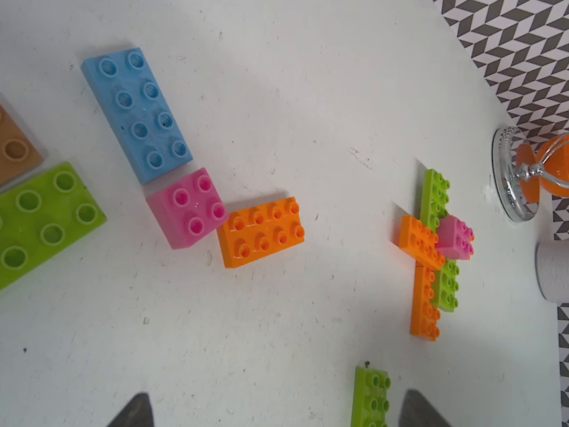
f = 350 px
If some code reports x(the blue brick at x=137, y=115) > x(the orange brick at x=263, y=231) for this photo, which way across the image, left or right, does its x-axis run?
Left.
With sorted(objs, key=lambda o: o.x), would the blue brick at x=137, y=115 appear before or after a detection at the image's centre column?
Before.
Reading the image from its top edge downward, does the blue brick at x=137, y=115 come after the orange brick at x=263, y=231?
No.
